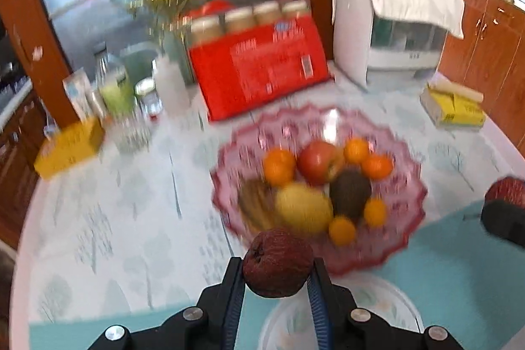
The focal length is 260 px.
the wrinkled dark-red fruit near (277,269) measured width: 2.8 cm
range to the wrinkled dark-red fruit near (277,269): 10.2 cm
